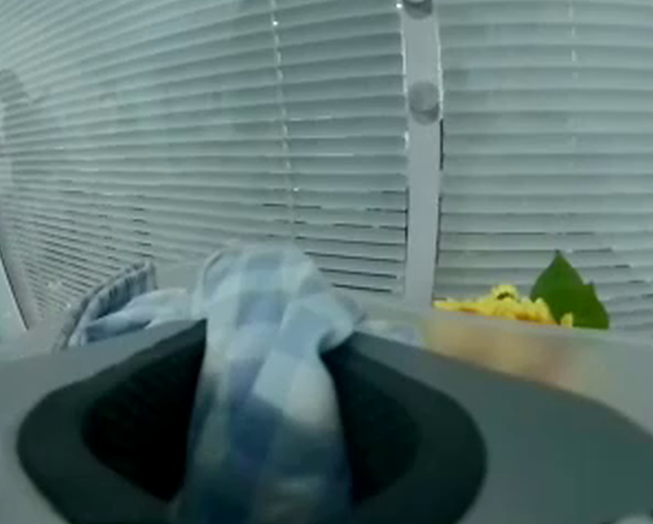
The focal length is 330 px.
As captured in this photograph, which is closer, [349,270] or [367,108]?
[367,108]

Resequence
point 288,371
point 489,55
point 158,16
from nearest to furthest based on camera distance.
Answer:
point 288,371 → point 489,55 → point 158,16

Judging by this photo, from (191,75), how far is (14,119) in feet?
1.725

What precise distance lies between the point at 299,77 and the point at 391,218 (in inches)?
8.28

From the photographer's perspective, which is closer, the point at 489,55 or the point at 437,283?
the point at 489,55

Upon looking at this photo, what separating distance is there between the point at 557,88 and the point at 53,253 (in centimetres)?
98.2

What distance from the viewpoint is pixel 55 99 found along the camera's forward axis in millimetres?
442

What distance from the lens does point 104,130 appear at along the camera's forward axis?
0.451 m

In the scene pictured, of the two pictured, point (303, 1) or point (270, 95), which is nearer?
point (303, 1)

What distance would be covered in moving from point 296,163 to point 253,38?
17.5 centimetres

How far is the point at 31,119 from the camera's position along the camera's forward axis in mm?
477

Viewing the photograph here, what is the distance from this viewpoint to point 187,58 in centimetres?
36.8

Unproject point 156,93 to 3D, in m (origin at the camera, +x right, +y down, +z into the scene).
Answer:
(-0.251, -0.243, 0.401)

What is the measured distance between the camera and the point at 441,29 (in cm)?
29.5

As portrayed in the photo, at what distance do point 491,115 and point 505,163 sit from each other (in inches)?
2.22

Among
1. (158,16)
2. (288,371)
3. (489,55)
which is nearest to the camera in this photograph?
(288,371)

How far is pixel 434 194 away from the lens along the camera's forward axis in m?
0.376

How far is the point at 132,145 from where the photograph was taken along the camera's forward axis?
1.486 feet

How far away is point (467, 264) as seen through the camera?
417mm

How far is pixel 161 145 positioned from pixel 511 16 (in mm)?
500

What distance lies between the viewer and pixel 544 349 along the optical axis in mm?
271

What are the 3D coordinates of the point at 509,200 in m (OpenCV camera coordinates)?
(0.214, -0.061, 0.372)

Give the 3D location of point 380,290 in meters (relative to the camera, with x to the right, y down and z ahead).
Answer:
(0.074, 0.040, 0.474)
